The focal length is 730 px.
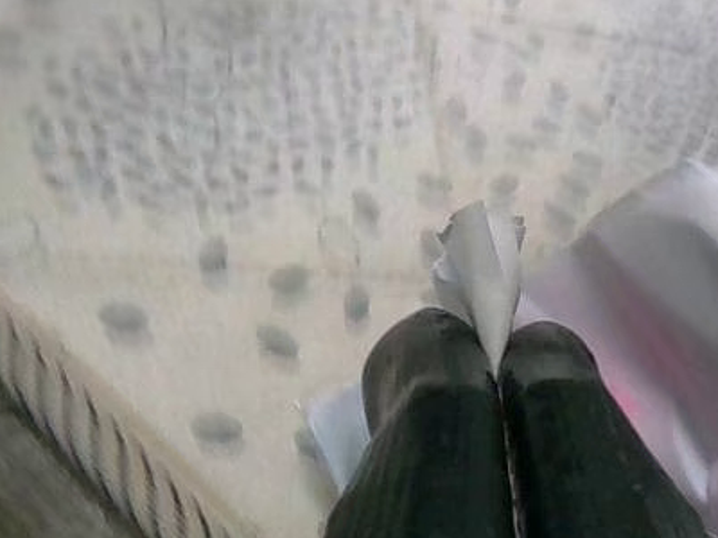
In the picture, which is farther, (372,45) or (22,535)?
(372,45)

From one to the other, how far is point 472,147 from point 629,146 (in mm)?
52

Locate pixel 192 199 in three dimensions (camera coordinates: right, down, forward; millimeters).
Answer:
(-37, -15, 172)

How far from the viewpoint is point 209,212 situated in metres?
0.170

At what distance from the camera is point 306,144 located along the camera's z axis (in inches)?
7.51

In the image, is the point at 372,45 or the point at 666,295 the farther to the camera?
the point at 372,45

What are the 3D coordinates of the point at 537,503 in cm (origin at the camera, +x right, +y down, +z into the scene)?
(1.6, 2.0, 6.1)

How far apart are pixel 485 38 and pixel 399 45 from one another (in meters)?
0.032

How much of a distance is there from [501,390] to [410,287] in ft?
0.286

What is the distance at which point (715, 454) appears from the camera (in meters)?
0.108

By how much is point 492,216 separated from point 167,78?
126 millimetres

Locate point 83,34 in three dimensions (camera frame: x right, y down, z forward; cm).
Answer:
(-7.2, -6.1, 20.4)

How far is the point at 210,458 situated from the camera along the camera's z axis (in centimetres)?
13.2

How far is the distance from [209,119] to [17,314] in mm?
70

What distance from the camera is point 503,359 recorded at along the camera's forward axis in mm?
84

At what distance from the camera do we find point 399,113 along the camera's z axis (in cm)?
20.6

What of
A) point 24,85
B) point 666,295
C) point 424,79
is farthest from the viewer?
point 424,79

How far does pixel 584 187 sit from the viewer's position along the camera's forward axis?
0.653 feet

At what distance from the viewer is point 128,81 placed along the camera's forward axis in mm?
195

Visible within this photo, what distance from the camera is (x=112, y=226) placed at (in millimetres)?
163

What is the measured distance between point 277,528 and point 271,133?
0.103 metres

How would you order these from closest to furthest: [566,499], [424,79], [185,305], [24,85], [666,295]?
[566,499], [666,295], [185,305], [24,85], [424,79]

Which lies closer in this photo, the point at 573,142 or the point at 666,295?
the point at 666,295
